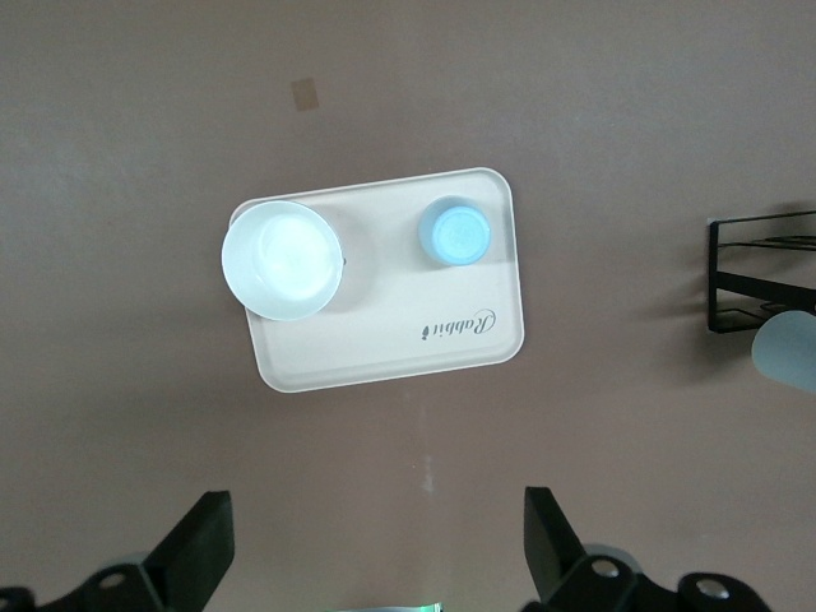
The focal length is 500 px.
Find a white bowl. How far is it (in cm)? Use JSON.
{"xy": [282, 259], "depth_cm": 53.0}
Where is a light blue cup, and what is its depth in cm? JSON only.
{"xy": [455, 233], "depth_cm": 45.5}
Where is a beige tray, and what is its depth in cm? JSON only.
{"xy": [383, 364], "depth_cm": 57.6}
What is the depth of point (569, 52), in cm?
51.3
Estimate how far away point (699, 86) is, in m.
0.525
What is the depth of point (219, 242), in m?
0.541
